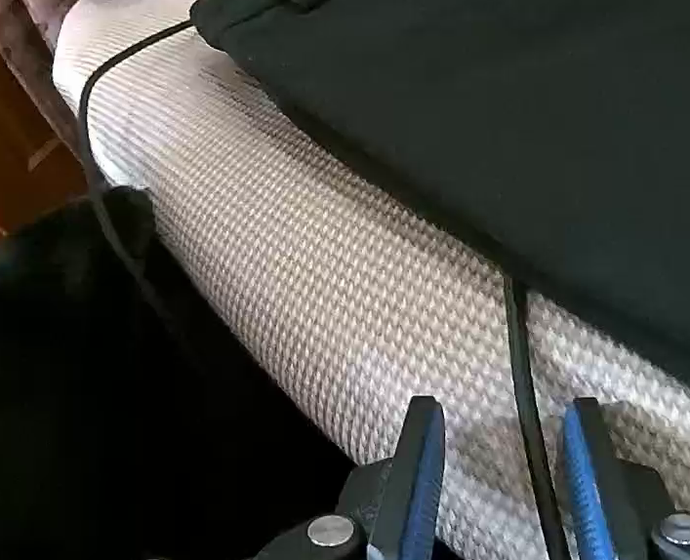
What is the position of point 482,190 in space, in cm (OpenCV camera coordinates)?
(3.2, -2.1, 13.6)

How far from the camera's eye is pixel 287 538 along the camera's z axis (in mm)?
81

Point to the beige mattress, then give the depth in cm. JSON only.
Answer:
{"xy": [357, 302], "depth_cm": 15.2}

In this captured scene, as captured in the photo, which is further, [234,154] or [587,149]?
[234,154]

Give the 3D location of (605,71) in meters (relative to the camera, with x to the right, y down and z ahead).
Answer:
(0.068, -0.056, 0.143)

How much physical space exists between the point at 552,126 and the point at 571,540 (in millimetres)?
98

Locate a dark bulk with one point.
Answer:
(64, 429)

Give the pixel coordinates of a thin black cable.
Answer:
[524, 372]

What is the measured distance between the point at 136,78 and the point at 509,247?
0.23 m

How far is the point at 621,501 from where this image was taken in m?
0.08

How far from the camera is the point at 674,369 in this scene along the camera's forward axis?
0.10 m

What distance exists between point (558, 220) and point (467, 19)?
8.6cm

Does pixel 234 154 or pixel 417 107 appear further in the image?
pixel 234 154

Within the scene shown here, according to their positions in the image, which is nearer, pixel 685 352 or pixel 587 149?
pixel 685 352

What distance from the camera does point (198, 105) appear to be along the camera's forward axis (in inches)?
9.33

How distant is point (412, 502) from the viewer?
8.6cm

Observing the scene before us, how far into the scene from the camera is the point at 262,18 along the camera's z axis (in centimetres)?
21.5

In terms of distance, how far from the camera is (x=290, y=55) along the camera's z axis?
0.19m

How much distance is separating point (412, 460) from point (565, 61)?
0.381 ft

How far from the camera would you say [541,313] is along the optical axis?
129 mm
